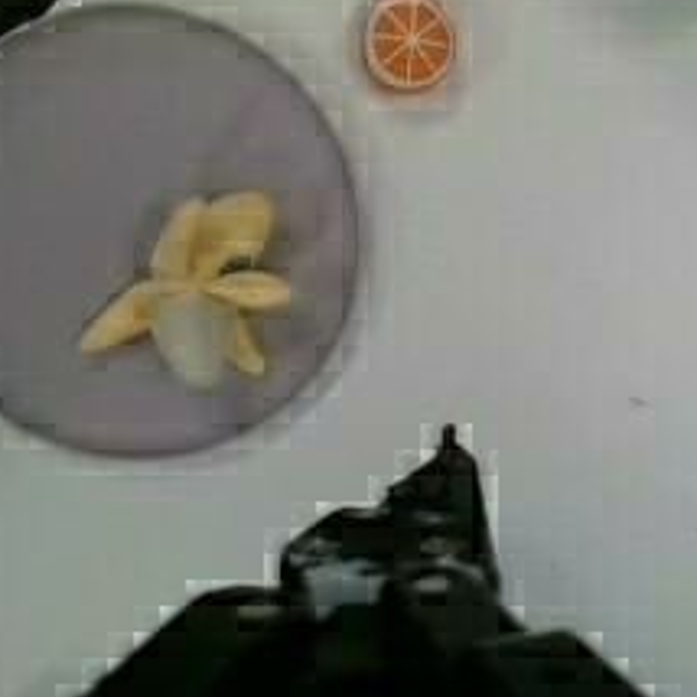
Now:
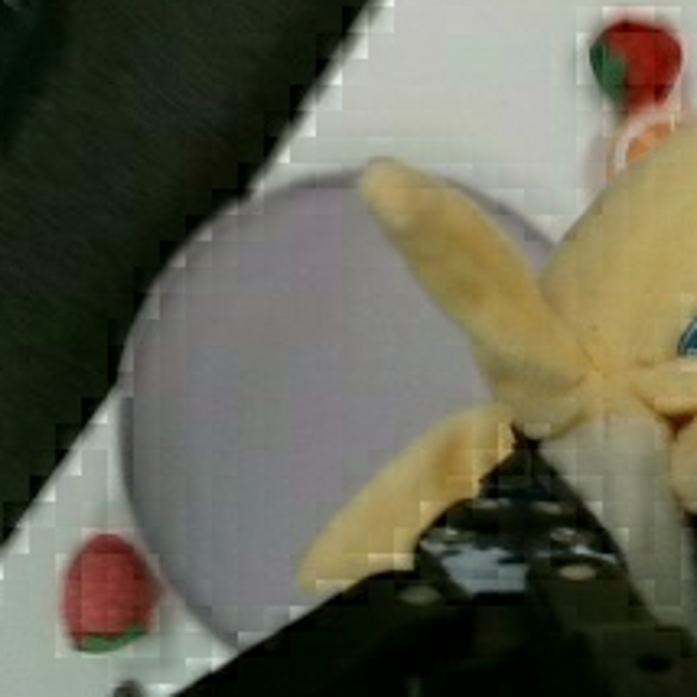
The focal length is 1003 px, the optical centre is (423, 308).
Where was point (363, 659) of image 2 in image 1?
on the gripper
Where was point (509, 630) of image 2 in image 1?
on the gripper
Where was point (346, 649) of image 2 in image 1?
on the gripper
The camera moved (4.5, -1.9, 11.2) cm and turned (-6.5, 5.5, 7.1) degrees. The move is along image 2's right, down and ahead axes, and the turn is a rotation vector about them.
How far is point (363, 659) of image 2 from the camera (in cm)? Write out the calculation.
Match in image 1: it moves with the camera, so can't triangulate
Estimated depth ~ 9.4 cm
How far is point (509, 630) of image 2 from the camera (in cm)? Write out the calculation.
Match in image 1: it moves with the camera, so can't triangulate
Estimated depth ~ 10.5 cm
